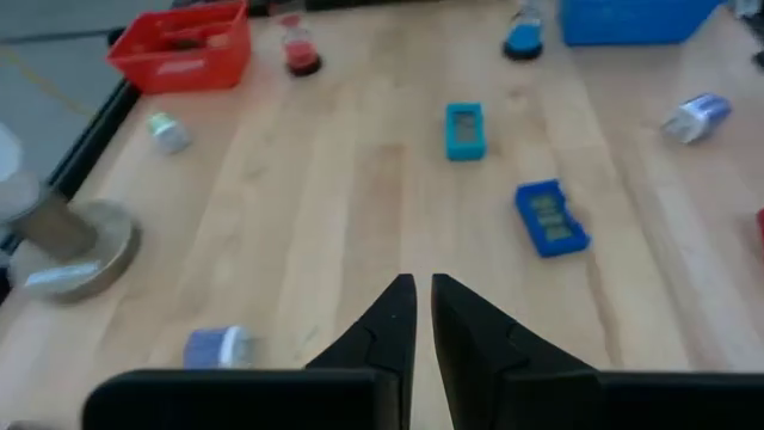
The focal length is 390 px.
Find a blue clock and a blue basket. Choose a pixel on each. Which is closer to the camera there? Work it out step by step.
Blue clock: at (555, 231), depth: about 29.3 cm
Blue basket: at (598, 22), depth: about 41.1 cm
Depths: 29.3 < 41.1
Closer: blue clock
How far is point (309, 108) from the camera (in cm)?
43.8
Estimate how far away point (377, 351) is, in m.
0.063
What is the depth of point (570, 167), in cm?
34.1
